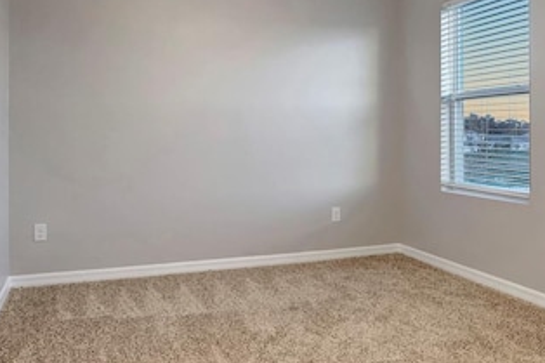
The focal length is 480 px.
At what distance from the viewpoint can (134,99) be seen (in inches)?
135

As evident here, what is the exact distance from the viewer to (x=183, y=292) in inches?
126

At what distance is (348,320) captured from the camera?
108 inches

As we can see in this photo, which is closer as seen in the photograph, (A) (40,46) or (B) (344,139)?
(A) (40,46)

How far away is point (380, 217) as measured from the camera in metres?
4.16

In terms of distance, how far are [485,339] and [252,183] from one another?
1.93 m

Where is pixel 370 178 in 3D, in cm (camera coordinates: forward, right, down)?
(409, 84, -5)

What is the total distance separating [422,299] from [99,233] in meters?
2.23

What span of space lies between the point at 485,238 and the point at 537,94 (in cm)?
103

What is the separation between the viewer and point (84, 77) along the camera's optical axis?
130 inches

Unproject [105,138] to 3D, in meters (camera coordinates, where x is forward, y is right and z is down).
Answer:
(3.40, -1.20, -0.32)

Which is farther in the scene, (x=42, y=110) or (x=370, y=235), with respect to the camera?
(x=370, y=235)

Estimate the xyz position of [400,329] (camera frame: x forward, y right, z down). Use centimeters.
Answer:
(262, 68, 77)

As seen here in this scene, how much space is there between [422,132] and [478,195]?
0.73 m

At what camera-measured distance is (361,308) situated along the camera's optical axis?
2928mm

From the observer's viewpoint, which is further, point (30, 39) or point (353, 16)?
point (353, 16)

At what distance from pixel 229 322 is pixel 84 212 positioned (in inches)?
55.0

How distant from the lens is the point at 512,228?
10.2 ft

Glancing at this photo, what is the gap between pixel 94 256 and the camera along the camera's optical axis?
345cm

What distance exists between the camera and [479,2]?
10.7 feet

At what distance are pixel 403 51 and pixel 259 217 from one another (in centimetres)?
188
